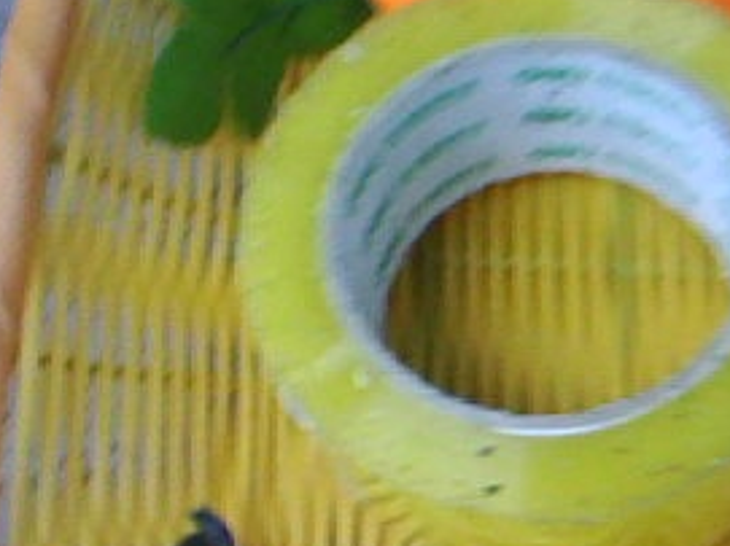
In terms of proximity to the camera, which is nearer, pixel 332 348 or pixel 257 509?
pixel 332 348

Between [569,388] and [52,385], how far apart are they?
0.102m

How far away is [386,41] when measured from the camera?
0.859ft

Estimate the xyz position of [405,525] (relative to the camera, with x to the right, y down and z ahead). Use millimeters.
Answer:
(8, 50, 259)

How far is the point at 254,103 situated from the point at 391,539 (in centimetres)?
10.4

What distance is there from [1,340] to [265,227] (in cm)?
4.9

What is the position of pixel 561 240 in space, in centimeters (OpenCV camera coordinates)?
(4.4, -0.7, 29.1)

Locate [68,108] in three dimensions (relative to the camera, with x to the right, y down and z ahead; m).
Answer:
(-0.057, -0.032, 0.264)

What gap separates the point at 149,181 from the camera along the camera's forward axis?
0.277 m

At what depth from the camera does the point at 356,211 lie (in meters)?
0.257

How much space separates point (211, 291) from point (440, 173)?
0.054 metres

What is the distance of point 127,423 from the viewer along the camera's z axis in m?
0.253

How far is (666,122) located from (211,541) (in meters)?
0.174

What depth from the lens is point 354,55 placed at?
10.29 inches

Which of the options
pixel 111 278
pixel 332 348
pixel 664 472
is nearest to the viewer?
pixel 664 472

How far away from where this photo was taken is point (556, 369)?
0.906ft

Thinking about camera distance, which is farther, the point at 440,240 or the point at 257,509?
the point at 440,240

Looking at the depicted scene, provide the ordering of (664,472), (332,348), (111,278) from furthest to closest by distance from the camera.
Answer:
(111,278)
(332,348)
(664,472)

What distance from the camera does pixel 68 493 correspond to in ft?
0.787

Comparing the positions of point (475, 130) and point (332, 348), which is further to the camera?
point (475, 130)

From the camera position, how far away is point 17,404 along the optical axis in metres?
0.238

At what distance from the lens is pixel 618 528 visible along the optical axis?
0.215 metres

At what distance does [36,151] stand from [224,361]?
56 mm
